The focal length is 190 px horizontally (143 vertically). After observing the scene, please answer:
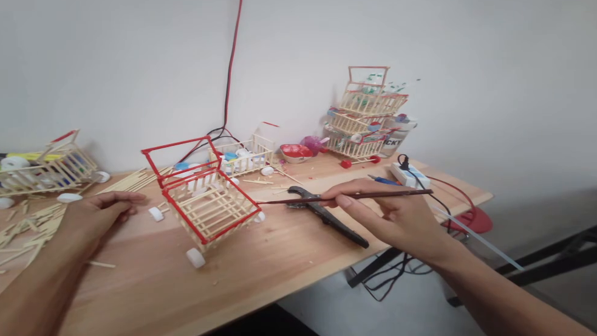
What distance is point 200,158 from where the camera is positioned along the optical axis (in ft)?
1.49

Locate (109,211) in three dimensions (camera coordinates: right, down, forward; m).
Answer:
(-0.270, 0.083, 0.250)

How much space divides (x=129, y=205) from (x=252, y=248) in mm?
227

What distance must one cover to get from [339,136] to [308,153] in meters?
0.12

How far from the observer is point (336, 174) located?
55.5 centimetres

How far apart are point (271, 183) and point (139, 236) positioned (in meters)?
0.27

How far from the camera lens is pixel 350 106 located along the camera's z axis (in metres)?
0.52

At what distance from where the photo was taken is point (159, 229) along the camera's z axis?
313 millimetres

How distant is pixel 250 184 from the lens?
0.45 m

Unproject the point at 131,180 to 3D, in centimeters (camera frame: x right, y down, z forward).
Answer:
(-36.4, 3.8, 37.7)

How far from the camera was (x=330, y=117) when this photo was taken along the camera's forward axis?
0.58 m

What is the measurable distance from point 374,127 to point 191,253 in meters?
0.48

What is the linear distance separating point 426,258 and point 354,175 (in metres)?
0.36

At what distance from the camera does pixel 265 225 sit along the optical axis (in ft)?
1.19

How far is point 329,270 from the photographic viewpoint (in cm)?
31.7

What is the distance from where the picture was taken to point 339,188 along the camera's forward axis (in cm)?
21.9

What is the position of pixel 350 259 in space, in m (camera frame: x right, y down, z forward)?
(0.079, 0.188, 0.344)
